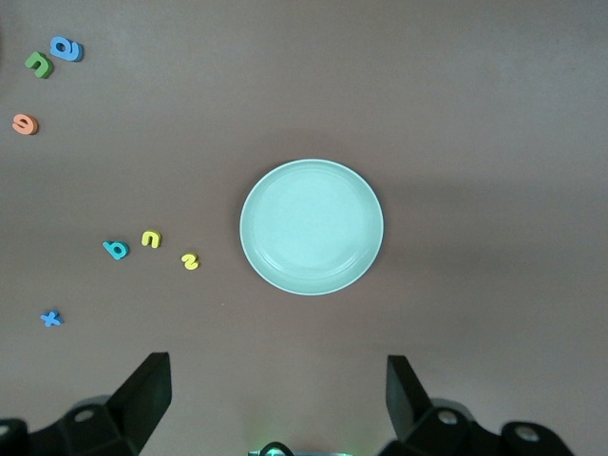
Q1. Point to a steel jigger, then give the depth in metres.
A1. There isn't a steel jigger in this view.

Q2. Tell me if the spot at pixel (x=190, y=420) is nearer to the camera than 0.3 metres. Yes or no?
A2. no

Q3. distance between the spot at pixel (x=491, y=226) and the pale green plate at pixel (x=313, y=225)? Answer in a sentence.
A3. The actual distance between the spot at pixel (x=491, y=226) and the pale green plate at pixel (x=313, y=225) is close to 0.260 metres.

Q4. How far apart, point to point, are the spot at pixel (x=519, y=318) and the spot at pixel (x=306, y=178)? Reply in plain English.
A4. Straight-line distance, the spot at pixel (x=519, y=318) to the spot at pixel (x=306, y=178): 0.406 metres.

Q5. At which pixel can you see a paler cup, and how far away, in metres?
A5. I can't spot any paler cup.

